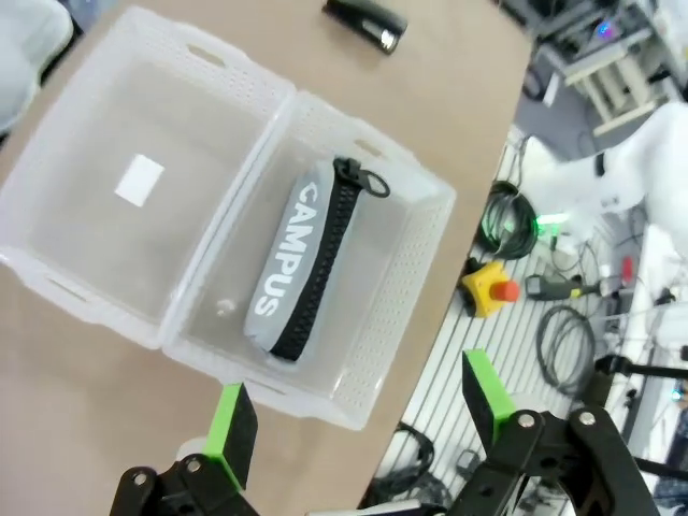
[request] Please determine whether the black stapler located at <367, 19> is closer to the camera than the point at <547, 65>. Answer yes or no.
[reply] yes
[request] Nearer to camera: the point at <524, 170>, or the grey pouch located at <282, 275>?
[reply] the grey pouch located at <282, 275>
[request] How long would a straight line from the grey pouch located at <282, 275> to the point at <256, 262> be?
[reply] around 2.3 inches
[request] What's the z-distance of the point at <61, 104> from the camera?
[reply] around 11.7 inches
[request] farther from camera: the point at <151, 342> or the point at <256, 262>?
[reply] the point at <256, 262>
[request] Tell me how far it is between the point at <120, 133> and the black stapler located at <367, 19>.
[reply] around 12.8 inches
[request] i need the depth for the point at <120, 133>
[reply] around 14.7 inches
